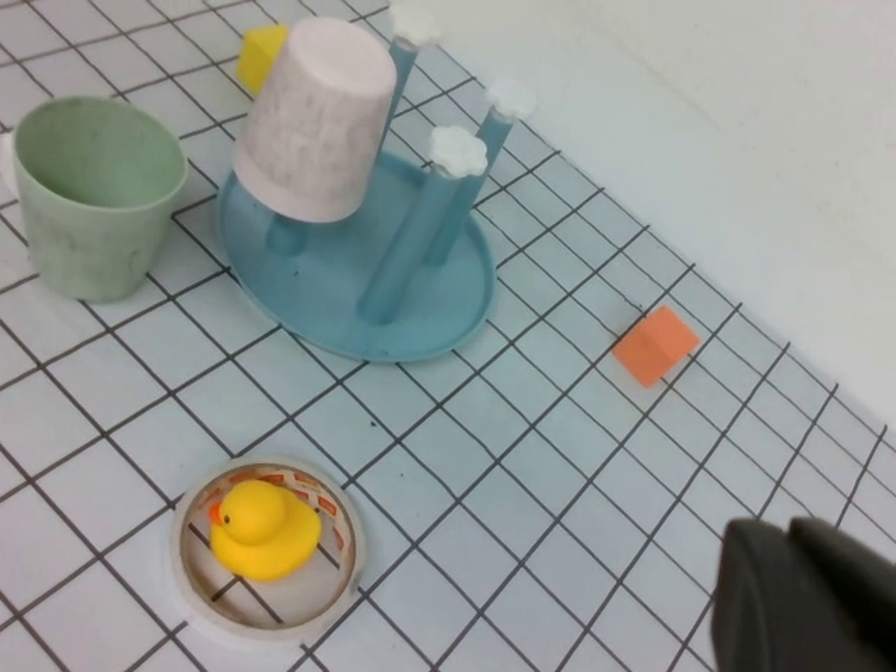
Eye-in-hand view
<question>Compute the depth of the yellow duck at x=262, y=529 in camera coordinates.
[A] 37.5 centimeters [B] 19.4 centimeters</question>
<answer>[A] 37.5 centimeters</answer>
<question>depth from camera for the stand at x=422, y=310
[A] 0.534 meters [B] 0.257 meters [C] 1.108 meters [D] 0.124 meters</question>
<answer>[A] 0.534 meters</answer>
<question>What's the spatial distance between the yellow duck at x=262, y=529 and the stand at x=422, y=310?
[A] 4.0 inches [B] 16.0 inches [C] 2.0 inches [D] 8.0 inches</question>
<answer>[D] 8.0 inches</answer>
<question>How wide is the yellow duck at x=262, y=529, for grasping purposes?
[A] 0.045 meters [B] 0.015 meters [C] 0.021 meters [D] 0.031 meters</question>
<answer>[A] 0.045 meters</answer>
